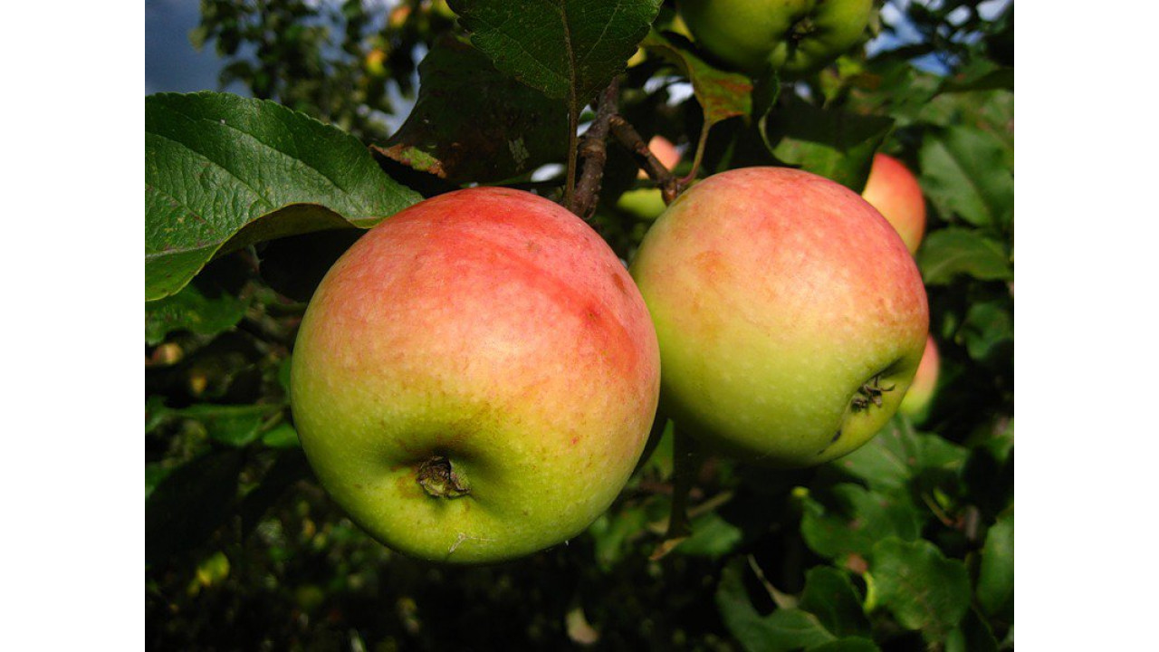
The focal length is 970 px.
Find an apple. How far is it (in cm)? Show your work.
Position in the image: (474, 376)
Edges: (387, 543), (565, 213)
Size in pixels = sqrt((565 - 387)^2 + (543 - 213)^2) = 375 px
Physical size ≈ 6.8 cm
Distance from the camera = focal length * physical size / size in pixels = 970 * 6.8 / 375 = 17.6 cm
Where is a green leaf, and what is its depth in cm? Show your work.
Position in the image: (247, 181)
Edges: (145, 190), (414, 193)
Size in pixels = sqrt((414 - 145)^2 + (193 - 190)^2) = 269 px
Physical size ≈ 5.8 cm
Distance from the camera = focal length * physical size / size in pixels = 970 * 5.8 / 269 = 20.9 cm
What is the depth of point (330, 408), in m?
0.173
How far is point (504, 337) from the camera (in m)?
0.169
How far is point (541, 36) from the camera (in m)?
0.196
